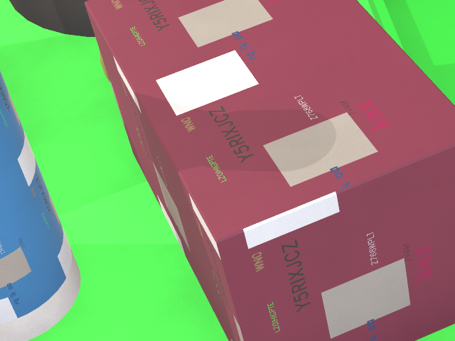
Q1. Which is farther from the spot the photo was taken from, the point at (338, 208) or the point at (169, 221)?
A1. The point at (169, 221).

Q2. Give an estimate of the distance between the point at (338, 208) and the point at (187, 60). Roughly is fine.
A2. About 11 centimeters.

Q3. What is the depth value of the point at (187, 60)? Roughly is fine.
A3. About 48 centimeters.

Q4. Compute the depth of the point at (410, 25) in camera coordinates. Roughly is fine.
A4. About 63 centimeters.

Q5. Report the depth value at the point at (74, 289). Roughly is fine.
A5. About 52 centimeters.

